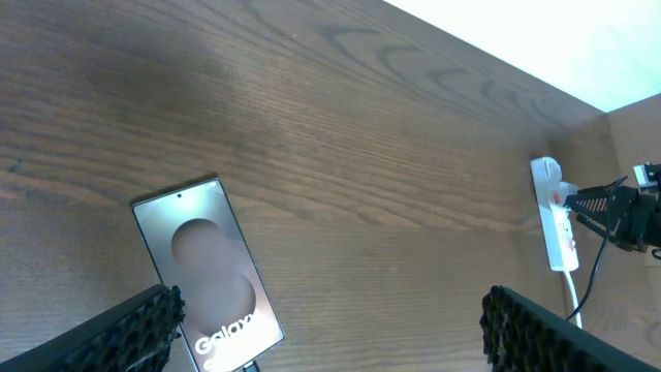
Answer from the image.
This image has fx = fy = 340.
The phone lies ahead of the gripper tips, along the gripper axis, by 6.7 in.
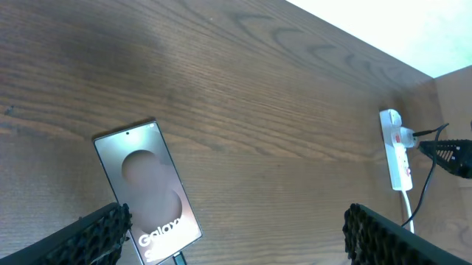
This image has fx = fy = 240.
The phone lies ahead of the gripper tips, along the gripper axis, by 7.0 in.
